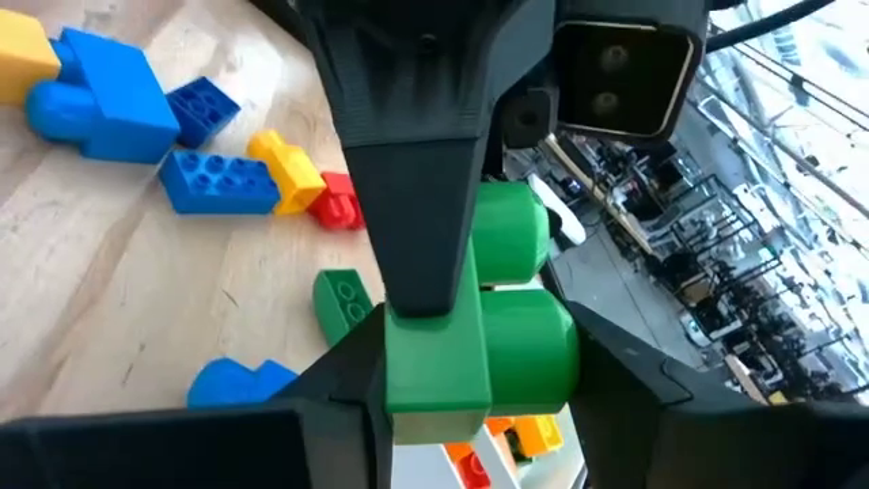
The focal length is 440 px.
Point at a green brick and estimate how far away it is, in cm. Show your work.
Pixel: (342, 303)
Edge pixels: (315, 313), (366, 290)
Size in pixels = sqrt((366 - 315)**2 + (313 - 290)**2) = 56 px
Actual size ~ 3.7 cm
Depth = focal length * actual size / size in pixels = 440 * 3.7 / 56 = 29.1 cm
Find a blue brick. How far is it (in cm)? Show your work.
Pixel: (207, 109)
Edge pixels: (177, 89), (216, 132)
Size in pixels = sqrt((216 - 177)**2 + (132 - 89)**2) = 58 px
Actual size ~ 3.6 cm
Depth = focal length * actual size / size in pixels = 440 * 3.6 / 58 = 27.3 cm
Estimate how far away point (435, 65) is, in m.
0.093
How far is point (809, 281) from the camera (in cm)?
399.9
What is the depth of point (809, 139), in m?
3.917
